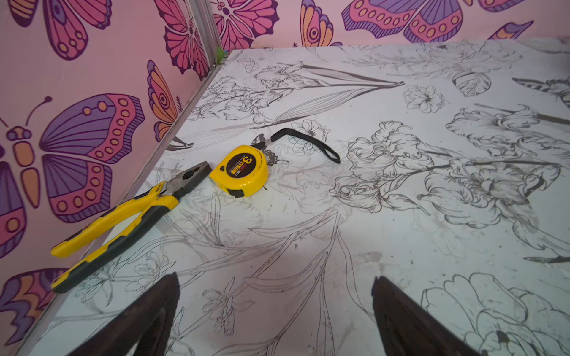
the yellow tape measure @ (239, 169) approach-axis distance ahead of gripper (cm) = 13.6
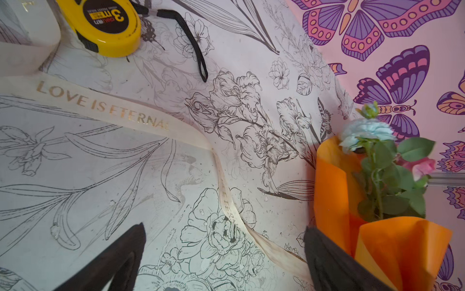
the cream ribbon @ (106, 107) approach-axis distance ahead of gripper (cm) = 10.0
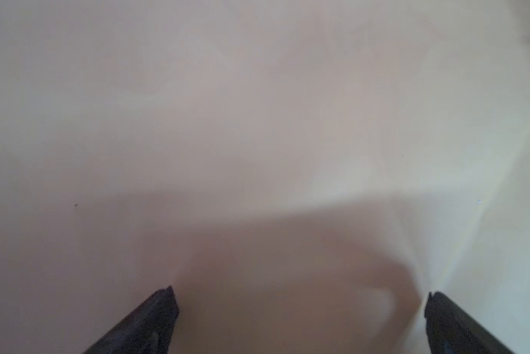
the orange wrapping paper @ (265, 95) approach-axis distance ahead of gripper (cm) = 4.8
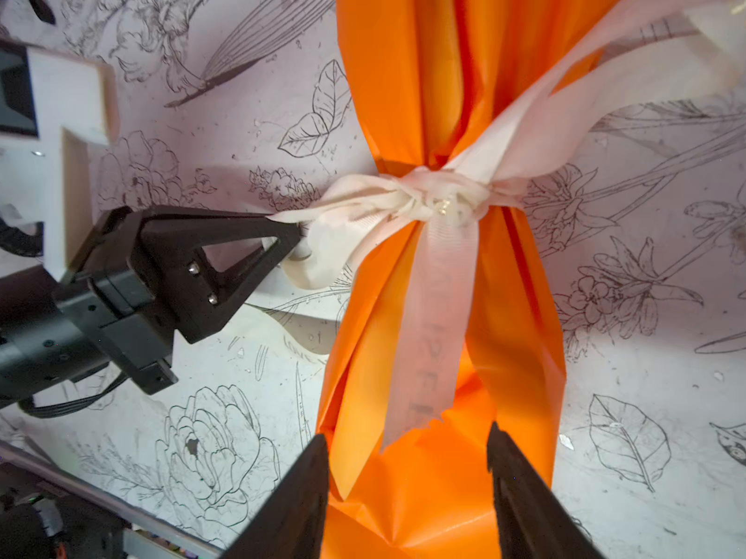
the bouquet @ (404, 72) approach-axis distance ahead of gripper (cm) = 7.4
